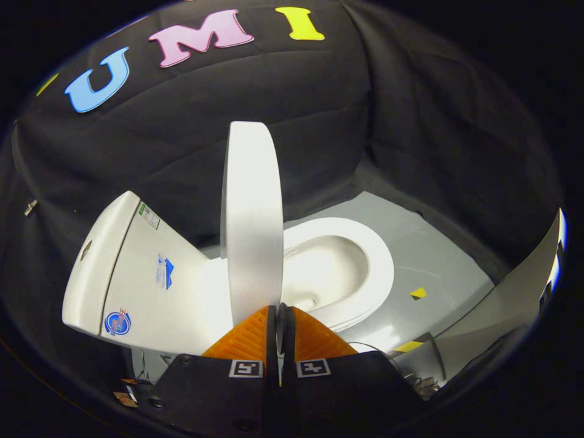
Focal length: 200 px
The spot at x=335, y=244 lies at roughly 55 cm from the camera.
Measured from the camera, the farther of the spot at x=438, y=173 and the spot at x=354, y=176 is the spot at x=354, y=176.
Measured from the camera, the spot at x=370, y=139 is 93 cm away.
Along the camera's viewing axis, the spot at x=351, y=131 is 86 cm out.
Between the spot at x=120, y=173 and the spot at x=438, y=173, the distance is 138 cm.
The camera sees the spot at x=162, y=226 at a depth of 38 cm.
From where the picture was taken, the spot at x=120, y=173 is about 53 cm away.
